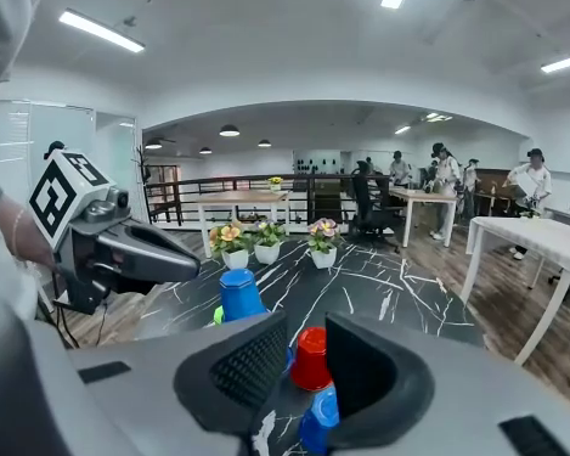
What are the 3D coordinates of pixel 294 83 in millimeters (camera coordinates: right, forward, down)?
(93, 2188, -2042)

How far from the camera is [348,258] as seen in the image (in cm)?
61.8

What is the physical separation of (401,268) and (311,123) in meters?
4.365

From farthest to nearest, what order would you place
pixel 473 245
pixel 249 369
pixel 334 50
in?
pixel 334 50 → pixel 473 245 → pixel 249 369

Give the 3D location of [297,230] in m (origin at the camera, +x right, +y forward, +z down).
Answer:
(0.198, 3.027, 0.043)

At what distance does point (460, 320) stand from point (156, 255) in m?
0.540

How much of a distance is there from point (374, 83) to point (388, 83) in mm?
219

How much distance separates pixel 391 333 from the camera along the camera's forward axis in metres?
0.069

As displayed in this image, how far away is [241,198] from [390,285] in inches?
72.92

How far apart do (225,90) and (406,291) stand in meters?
3.222

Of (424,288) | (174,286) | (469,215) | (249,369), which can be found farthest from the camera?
(469,215)

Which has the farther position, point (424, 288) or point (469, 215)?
point (469, 215)

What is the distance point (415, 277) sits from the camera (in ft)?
1.505

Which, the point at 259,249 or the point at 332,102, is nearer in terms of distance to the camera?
the point at 259,249

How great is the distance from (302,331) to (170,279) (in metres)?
0.271

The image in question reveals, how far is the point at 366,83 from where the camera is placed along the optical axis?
2.047 meters

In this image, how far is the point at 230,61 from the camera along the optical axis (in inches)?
84.50

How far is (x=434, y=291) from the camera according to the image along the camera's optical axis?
0.385 meters

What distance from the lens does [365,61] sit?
190.4cm

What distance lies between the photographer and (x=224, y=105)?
8.074 feet

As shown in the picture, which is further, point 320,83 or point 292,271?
point 320,83

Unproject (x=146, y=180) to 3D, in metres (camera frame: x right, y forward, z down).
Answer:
(-2.665, 3.078, -0.874)

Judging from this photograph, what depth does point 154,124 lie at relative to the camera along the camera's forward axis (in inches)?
107.48
